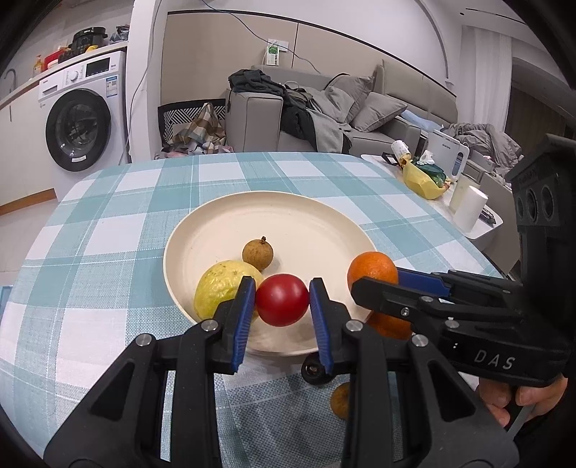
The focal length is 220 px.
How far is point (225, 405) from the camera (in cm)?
10.4
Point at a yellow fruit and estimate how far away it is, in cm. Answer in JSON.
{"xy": [219, 287], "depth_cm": 12.7}
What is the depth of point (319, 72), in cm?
153.1
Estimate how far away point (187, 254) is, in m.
0.20
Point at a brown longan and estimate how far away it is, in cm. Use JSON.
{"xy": [257, 255], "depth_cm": 18.3}
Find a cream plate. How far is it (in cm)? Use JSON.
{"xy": [288, 222], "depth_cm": 26.1}
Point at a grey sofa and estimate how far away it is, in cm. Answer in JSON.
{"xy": [367, 143], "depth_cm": 124.1}
